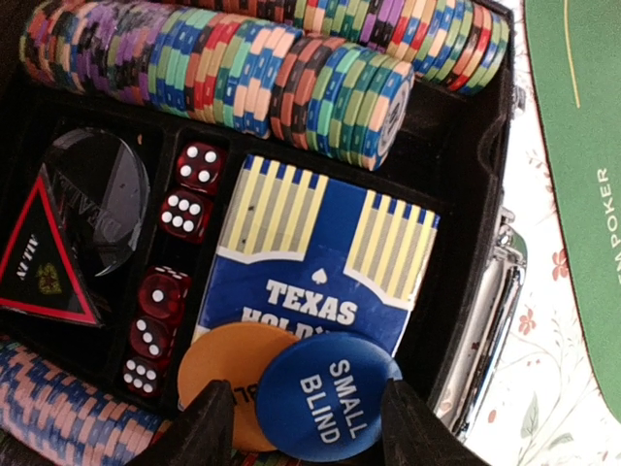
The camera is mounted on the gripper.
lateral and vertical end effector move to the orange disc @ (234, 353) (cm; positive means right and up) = [-2.3, 1.2]
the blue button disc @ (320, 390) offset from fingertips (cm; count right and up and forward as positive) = [0.4, 0.4, -0.1]
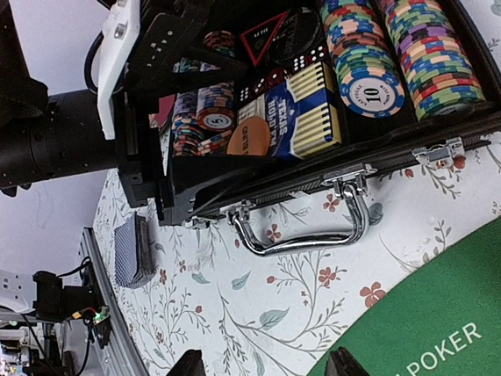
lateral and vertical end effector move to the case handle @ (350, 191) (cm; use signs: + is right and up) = [5.0, 2.6]
